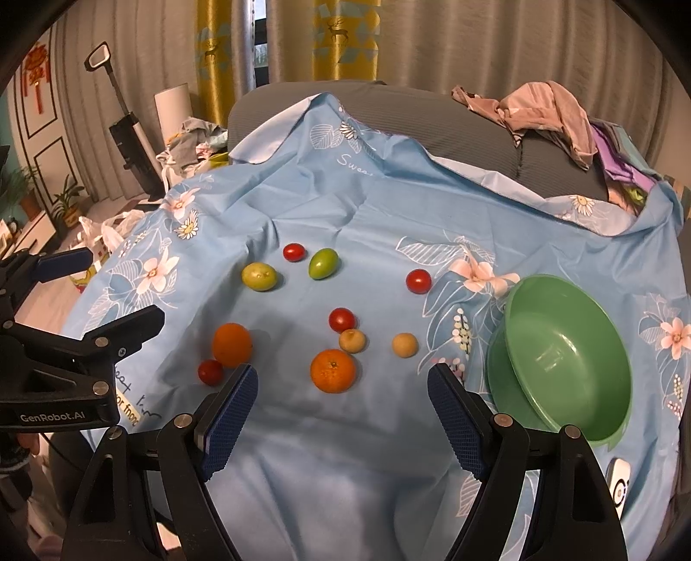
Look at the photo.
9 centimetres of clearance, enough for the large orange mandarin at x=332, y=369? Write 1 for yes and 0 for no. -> 1
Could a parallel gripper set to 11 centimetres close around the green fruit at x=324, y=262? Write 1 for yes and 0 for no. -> 1
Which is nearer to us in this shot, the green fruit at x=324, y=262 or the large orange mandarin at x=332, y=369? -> the large orange mandarin
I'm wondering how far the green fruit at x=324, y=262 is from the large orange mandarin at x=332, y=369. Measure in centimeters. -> about 14.7 centimetres
